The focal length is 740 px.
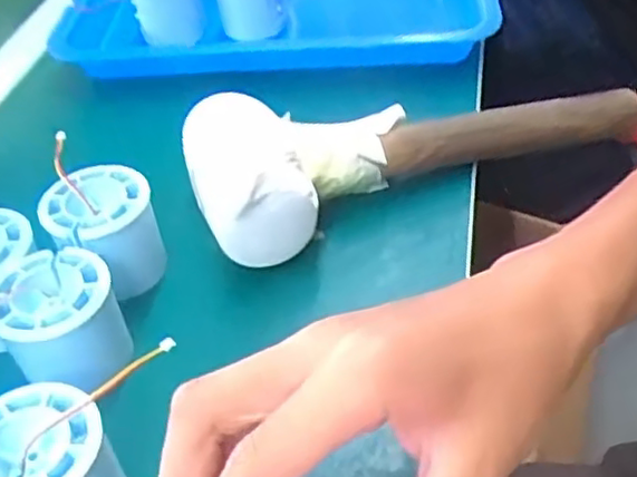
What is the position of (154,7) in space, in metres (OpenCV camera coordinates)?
(-0.126, -0.178, 0.576)

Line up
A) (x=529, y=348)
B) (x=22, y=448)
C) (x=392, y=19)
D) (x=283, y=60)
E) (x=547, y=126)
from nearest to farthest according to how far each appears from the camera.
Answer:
1. (x=529, y=348)
2. (x=22, y=448)
3. (x=547, y=126)
4. (x=283, y=60)
5. (x=392, y=19)

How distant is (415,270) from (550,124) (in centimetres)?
13.7

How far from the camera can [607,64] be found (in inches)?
35.58

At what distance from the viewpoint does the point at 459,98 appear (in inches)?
23.70

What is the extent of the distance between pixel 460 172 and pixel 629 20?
1.808 feet

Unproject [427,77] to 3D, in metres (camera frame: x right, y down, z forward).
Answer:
(0.084, -0.124, 0.569)

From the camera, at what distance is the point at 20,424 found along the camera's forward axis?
0.968ft

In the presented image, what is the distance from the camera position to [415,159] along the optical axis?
43.6 cm

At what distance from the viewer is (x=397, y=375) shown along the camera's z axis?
216mm

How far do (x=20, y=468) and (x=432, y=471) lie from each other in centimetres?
16.5

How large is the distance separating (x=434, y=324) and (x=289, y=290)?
17.2cm

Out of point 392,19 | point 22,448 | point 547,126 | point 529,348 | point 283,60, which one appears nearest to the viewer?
point 529,348

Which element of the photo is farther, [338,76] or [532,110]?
[338,76]

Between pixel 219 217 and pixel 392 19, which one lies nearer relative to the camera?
pixel 219 217

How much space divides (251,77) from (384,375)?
39.6 centimetres

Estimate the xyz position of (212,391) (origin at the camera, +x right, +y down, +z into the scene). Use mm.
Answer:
(-34, 50, 241)

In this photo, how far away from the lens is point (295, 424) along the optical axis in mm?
220

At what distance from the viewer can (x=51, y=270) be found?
35.1 centimetres

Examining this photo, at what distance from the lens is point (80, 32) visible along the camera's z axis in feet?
1.824

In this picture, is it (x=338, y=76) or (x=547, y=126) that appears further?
(x=338, y=76)

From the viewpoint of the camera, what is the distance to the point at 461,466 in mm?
226

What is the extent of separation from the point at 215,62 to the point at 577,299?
14.36 inches
